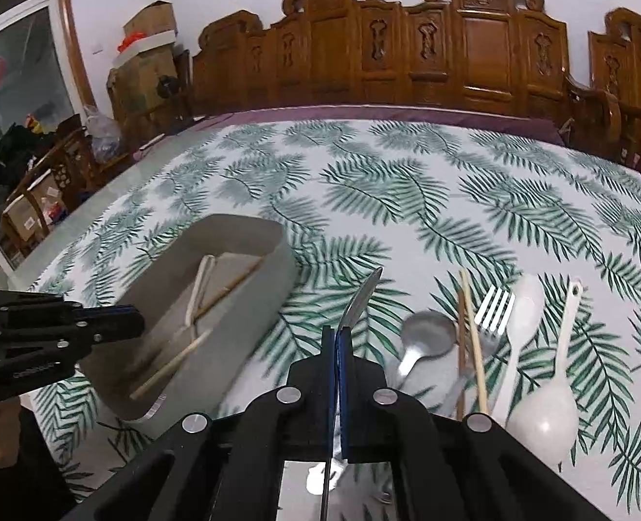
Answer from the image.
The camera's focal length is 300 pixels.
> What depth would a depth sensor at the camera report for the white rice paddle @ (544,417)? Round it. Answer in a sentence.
The depth is 13 cm.
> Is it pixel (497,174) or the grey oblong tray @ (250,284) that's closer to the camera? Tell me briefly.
the grey oblong tray @ (250,284)
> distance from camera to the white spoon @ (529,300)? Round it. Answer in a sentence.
Its depth is about 20 cm.
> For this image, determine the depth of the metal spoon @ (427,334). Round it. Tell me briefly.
22 cm.
